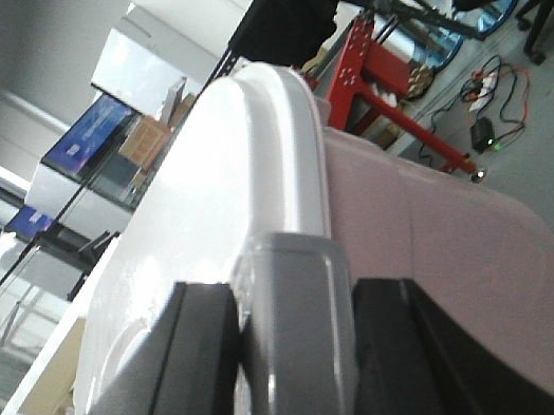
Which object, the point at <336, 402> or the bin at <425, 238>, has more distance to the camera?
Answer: bin at <425, 238>
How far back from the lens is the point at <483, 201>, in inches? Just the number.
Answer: 7.5
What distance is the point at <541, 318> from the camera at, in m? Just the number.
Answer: 0.206
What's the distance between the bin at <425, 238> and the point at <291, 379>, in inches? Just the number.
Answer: 2.7
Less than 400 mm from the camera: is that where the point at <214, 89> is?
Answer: Yes.
